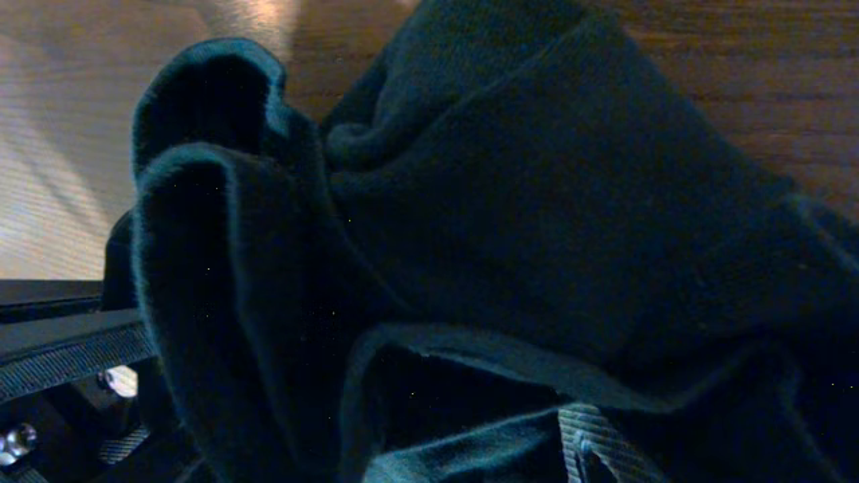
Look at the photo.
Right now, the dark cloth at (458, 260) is 0.03 metres from the gripper tips.
